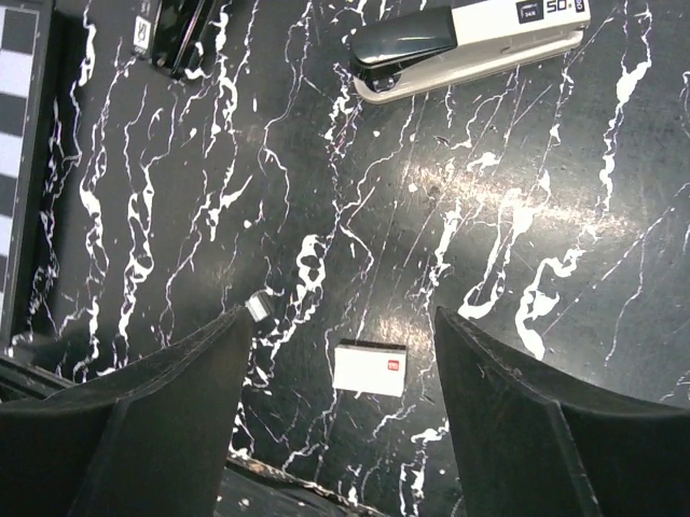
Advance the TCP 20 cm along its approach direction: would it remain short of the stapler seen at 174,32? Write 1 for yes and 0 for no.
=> 1
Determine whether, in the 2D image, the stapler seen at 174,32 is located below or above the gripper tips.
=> above
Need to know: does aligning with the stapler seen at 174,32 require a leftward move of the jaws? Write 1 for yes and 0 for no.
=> 1
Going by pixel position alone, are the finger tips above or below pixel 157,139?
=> below
